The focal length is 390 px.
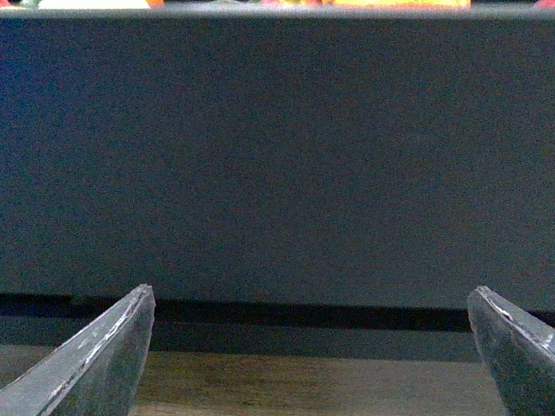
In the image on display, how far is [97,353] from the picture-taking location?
7.3 centimetres

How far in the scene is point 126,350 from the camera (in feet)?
0.28

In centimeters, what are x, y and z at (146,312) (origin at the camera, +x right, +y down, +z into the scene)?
(-3.3, 2.6, 9.6)

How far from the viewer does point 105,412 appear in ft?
0.25

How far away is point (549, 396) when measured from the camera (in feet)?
0.24

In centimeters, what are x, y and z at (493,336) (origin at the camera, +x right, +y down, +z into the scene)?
(5.1, 3.0, 9.0)

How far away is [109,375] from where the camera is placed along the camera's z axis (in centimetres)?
7.8

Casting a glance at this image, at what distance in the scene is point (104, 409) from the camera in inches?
3.02

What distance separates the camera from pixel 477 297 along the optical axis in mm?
98

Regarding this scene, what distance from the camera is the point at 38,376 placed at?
2.59 inches

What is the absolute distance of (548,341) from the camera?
7.6 centimetres
